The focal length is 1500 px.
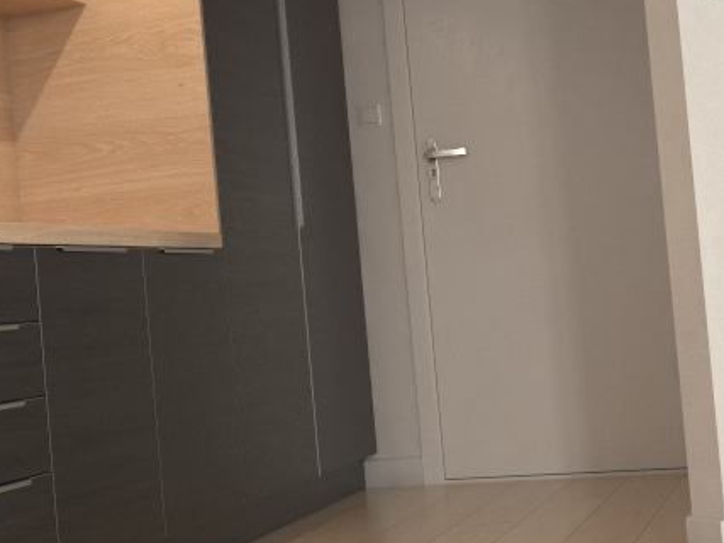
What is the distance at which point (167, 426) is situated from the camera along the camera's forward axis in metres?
3.60

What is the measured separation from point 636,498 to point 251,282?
50.4 inches

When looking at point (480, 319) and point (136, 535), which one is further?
point (480, 319)

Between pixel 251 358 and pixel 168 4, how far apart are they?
0.99m

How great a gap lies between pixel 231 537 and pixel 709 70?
1.76 meters

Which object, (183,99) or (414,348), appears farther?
(414,348)

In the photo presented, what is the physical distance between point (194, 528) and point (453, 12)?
2.11 m

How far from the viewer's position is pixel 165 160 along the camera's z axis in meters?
4.05

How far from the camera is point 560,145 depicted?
16.3 feet

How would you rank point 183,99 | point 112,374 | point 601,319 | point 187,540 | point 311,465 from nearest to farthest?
point 112,374
point 187,540
point 183,99
point 311,465
point 601,319

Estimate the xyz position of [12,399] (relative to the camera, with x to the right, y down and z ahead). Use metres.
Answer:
(-0.69, 0.25, 2.95)

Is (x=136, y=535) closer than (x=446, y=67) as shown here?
Yes

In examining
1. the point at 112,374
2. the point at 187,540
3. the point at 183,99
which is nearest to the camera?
the point at 112,374

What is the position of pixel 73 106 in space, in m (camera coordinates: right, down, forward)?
(-0.80, -0.46, 4.14)

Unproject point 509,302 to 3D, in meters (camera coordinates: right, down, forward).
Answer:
(0.49, 0.10, 5.02)

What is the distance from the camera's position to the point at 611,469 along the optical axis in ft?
16.1

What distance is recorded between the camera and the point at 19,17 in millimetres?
4186

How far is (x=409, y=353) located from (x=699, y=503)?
6.26 ft

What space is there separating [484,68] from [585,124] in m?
0.39

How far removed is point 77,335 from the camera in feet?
10.5

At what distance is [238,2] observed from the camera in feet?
14.1

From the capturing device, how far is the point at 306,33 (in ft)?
15.9

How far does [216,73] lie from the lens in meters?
4.09
